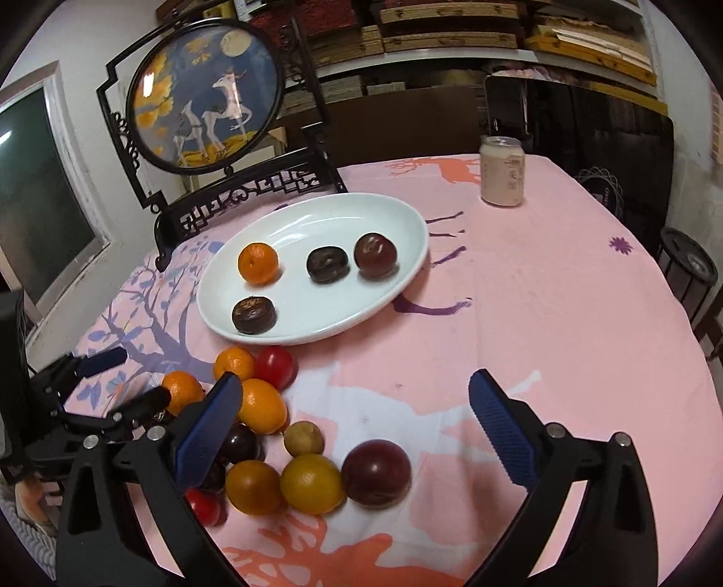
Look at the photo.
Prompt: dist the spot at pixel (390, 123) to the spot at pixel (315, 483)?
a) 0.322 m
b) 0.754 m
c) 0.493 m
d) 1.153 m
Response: d)

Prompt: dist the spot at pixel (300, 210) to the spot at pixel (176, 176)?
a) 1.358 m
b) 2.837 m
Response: a)

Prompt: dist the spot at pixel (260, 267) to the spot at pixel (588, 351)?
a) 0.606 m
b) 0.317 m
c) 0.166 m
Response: b)

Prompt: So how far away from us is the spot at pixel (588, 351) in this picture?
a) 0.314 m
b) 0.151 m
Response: b)

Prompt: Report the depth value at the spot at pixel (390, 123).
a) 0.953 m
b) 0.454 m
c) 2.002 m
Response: a)

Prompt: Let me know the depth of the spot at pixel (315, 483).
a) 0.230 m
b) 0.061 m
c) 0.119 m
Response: c)

